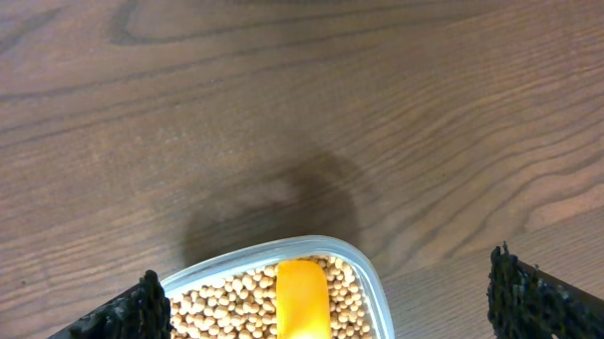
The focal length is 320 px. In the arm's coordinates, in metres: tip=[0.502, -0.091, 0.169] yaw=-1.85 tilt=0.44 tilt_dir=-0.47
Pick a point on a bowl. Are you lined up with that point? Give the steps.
Bowl: at (264, 254)
Spot straight below the gripper: (301, 232)
Error right in the image ≈ -0.023 m
Error up in the image ≈ -0.014 m
Image right, in the arm's axes = (cos(yaw), sin(yaw)) = (cos(-1.85), sin(-1.85)) = (-0.276, -0.961)
Image up, in the arm's axes = (-sin(yaw), cos(yaw)) = (0.961, -0.276)
Move = error right · image right + error up · image up = -0.023 · (-0.276, -0.961) + (-0.014) · (0.961, -0.276) = (-0.007, 0.026) m
Goal = tip + move = (0.502, -0.091) + (-0.007, 0.026) = (0.495, -0.065) m
Distance to move = √((-0.007)² + 0.026²) = 0.027 m
Lined up (within 0.02 m)? 0.027 ≥ 0.02, so no
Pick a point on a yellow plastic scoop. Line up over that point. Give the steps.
Yellow plastic scoop: at (304, 332)
Spot straight below the gripper: (301, 232)
Error right in the image ≈ 0.001 m
Error up in the image ≈ -0.053 m
Image right, in the arm's axes = (cos(yaw), sin(yaw)) = (cos(-1.85), sin(-1.85)) = (-0.276, -0.961)
Image up, in the arm's axes = (-sin(yaw), cos(yaw)) = (0.961, -0.276)
Move = error right · image right + error up · image up = 0.001 · (-0.276, -0.961) + (-0.053) · (0.961, -0.276) = (-0.051, 0.014) m
Goal = tip + move = (0.502, -0.091) + (-0.051, 0.014) = (0.451, -0.077) m
Distance to move = √((-0.051)² + 0.014²) = 0.053 m
Lined up already (within 0.02 m)? 0.053 ≥ 0.02, so no
